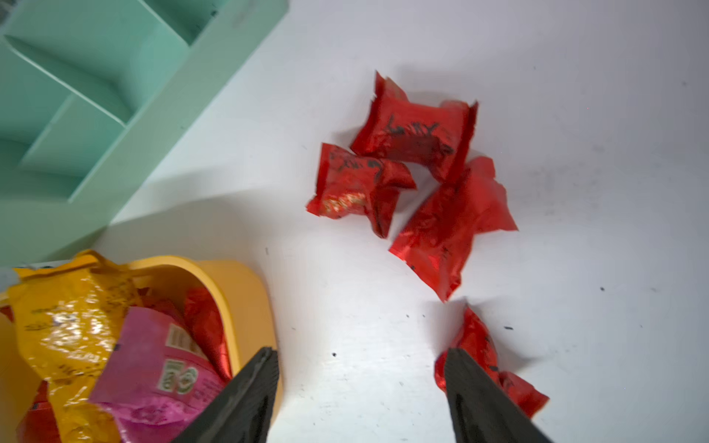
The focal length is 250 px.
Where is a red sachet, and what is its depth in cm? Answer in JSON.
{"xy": [360, 183], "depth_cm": 16.4}
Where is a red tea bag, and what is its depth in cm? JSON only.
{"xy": [466, 209], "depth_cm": 15.7}
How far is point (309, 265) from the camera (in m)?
0.21
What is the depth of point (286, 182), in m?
0.22
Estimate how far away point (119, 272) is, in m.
0.16
